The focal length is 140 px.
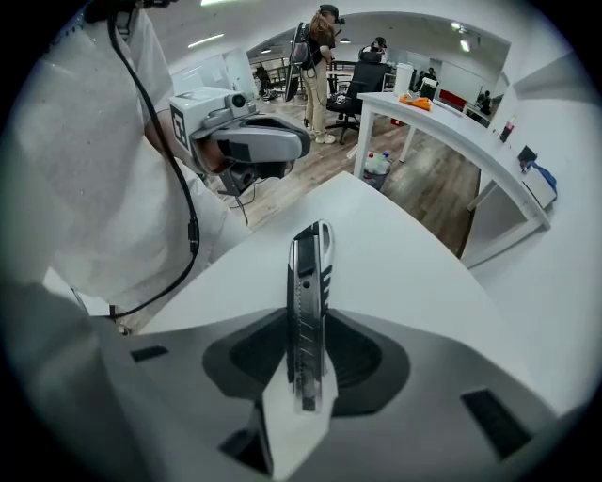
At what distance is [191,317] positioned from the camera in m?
0.128

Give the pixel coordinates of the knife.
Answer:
[308, 274]

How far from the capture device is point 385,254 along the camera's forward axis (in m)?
0.128

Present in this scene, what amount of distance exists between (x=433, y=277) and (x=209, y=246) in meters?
0.449

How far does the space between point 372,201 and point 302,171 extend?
133.9 cm

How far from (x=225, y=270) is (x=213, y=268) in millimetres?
19

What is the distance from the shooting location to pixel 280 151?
112 millimetres

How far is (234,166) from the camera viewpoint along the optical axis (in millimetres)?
164

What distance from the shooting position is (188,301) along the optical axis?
0.137 meters

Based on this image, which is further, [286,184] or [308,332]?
[286,184]

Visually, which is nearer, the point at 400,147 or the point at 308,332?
the point at 308,332

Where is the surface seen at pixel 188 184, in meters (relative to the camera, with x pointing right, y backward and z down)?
(-0.263, -0.261, -0.119)

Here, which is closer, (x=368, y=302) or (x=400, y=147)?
(x=368, y=302)

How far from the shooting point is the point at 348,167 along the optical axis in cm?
131.1

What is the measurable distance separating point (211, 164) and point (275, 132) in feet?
0.291

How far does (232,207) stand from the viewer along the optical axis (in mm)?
1204

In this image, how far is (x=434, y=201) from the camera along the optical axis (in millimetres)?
1026

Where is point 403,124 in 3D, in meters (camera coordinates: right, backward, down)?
(1.794, -1.830, -2.029)
